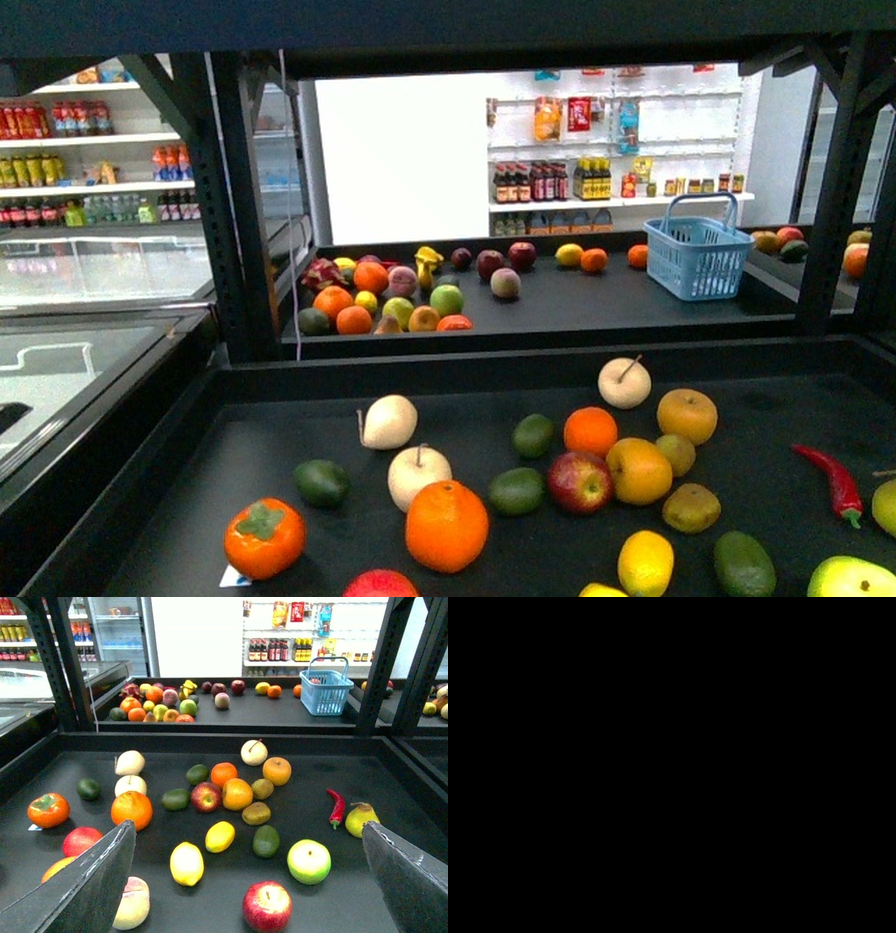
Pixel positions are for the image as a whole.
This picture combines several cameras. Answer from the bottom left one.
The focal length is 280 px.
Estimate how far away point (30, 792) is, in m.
0.822
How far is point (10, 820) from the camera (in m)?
0.718
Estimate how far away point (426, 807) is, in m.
0.739
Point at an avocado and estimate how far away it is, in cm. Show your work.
Location: (266, 841)
Edge pixels: (261, 857), (272, 826)
Apparent size = sqrt((272 - 261)**2 + (857 - 826)**2) = 33 px
True size ~ 7.2 cm
Distance = focal length * true size / apparent size = 280 * 7.2 / 33 = 61.1 cm
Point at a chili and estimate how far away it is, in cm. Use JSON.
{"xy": [336, 808], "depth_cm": 72.8}
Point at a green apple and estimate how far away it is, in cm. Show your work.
Location: (308, 860)
Edge pixels: (309, 839), (309, 885)
Apparent size = 885 - 839 = 46 px
True size ~ 8.8 cm
Distance = focal length * true size / apparent size = 280 * 8.8 / 46 = 53.6 cm
